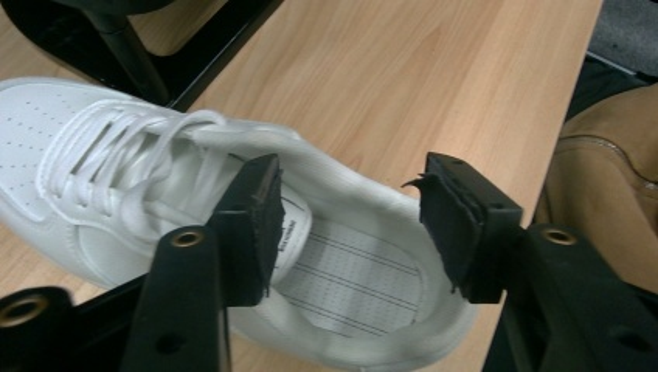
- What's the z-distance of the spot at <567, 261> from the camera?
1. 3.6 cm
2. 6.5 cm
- 2
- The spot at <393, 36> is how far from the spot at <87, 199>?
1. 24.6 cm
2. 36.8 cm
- 1
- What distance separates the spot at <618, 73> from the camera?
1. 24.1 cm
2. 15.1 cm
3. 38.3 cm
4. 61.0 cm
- 3
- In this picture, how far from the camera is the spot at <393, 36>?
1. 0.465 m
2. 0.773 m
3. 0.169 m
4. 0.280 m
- 4
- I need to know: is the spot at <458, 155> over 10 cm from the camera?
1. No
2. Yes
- 2
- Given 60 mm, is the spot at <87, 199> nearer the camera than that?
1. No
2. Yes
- 1
